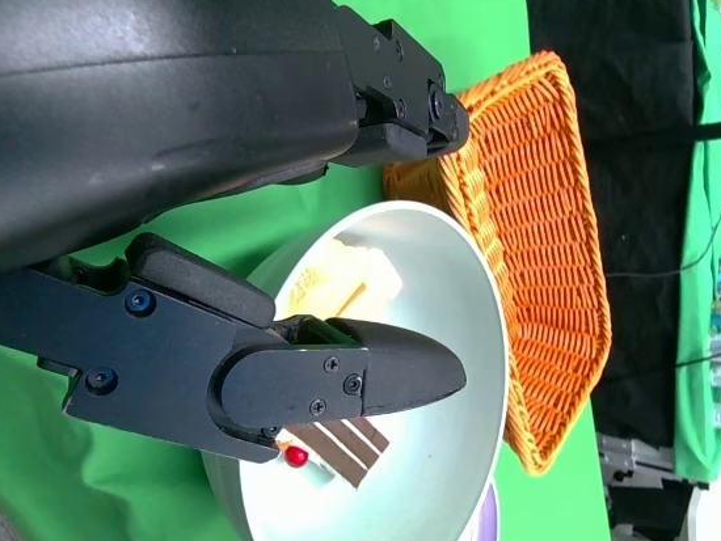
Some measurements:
How far off is the surface at (484, 13) from whoever took this picture? I need it in cm. Answer in a sentence. -> The distance between the camera and the surface at (484, 13) comes out to 47.3 centimetres.
From the camera, how far is the surface at (663, 148)? I need it in cm. Answer in a sentence. -> The distance from the camera to the surface at (663, 148) is 78.2 centimetres.
i need the depth for the surface at (603, 211)
I need it in cm. Answer in a sentence. -> The depth of the surface at (603, 211) is 87.3 centimetres.
